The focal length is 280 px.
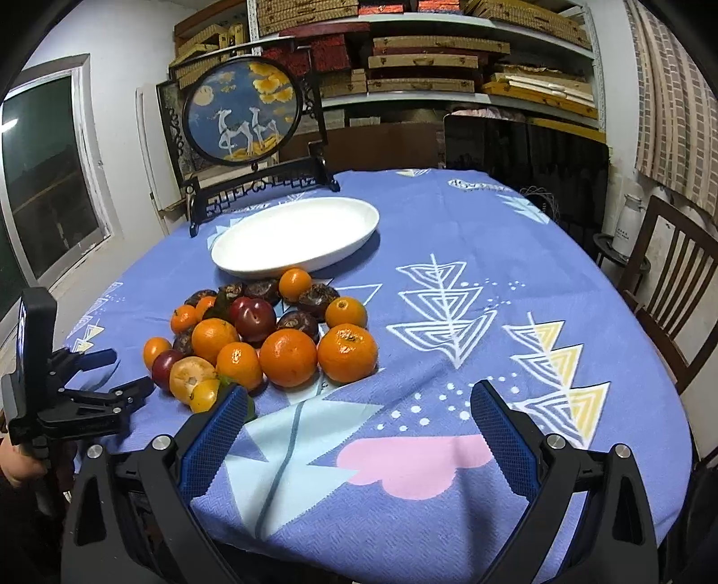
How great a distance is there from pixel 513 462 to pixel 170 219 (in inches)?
73.91

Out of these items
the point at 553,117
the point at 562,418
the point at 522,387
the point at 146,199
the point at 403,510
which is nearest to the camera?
the point at 403,510

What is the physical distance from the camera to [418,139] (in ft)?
3.826

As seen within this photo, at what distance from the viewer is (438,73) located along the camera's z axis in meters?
0.961

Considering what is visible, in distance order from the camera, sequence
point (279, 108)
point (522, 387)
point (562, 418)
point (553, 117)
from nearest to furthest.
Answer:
point (562, 418), point (522, 387), point (279, 108), point (553, 117)

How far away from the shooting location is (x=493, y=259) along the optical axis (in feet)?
1.064

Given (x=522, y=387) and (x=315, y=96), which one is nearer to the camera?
(x=522, y=387)

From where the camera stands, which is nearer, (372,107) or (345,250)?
(345,250)

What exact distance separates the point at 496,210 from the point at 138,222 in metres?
1.666

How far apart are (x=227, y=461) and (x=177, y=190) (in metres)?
1.823

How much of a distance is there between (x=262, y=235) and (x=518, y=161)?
1257mm

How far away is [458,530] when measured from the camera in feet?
0.328

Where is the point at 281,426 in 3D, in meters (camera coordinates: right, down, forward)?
(-0.052, 0.078, 0.162)

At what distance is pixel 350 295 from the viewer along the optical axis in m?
0.301

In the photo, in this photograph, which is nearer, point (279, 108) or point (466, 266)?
point (466, 266)

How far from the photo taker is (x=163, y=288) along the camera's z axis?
0.371m

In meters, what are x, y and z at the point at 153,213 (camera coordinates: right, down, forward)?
(-1.220, -0.542, 1.212)

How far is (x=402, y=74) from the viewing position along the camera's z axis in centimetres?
99.7

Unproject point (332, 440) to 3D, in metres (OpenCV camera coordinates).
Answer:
(-0.019, 0.087, 0.164)

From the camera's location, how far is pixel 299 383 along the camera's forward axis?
20.2cm

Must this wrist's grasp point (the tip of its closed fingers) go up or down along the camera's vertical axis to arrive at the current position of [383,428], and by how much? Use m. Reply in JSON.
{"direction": "down", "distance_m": 0.044}

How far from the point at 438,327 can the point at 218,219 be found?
2.015 ft

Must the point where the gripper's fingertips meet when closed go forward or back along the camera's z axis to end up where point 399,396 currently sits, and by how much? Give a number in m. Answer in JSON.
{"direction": "forward", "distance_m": 0.057}

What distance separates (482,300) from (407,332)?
9.1 centimetres

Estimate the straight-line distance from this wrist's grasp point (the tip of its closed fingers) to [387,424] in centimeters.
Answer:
6.1

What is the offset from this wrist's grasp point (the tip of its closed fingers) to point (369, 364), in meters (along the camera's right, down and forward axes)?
(0.004, 0.005, 0.069)

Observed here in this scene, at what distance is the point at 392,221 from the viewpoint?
455mm
